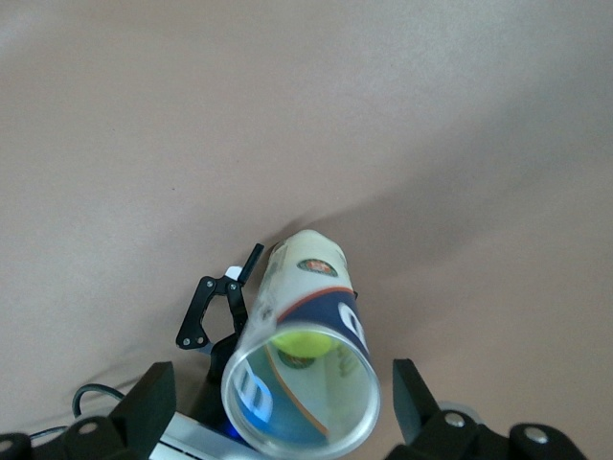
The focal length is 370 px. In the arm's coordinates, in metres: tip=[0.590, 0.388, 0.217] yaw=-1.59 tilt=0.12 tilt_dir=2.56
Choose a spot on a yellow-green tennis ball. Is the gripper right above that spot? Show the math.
Yellow-green tennis ball: pixel (305, 344)
Going straight down, the gripper lands at: (289, 340)
Error right in the picture ≈ 0.005 m
Error up in the picture ≈ -0.027 m
Picture right, in the arm's axes = (cos(yaw), sin(yaw)) = (cos(-1.59), sin(-1.59)) = (-0.019, -1.000)
Picture up, in the arm's axes = (-sin(yaw), cos(yaw)) = (1.000, -0.019)
Move = error right · picture right + error up · picture up = 0.005 · (-0.019, -1.000) + (-0.027) · (1.000, -0.019) = (-0.027, -0.004) m
New position = tip + move = (0.590, 0.388) + (-0.027, -0.004) = (0.563, 0.384) m
Length of the move = √((-0.027)² + (-0.004)²) = 0.027 m
Lined up (within 0.02 m)? 0.027 ≥ 0.02, so no
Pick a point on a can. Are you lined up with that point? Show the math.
Can: pixel (301, 392)
Going straight down, the gripper lands at: (289, 340)
Error right in the picture ≈ 0.004 m
Error up in the picture ≈ -0.047 m
Picture right, in the arm's axes = (cos(yaw), sin(yaw)) = (cos(-1.59), sin(-1.59)) = (-0.019, -1.000)
Picture up, in the arm's axes = (-sin(yaw), cos(yaw)) = (1.000, -0.019)
Move = error right · picture right + error up · picture up = 0.004 · (-0.019, -1.000) + (-0.047) · (1.000, -0.019) = (-0.047, -0.003) m
New position = tip + move = (0.590, 0.388) + (-0.047, -0.003) = (0.543, 0.385) m
Length of the move = √((-0.047)² + (-0.003)²) = 0.047 m
Lined up (within 0.02 m)? 0.047 ≥ 0.02, so no
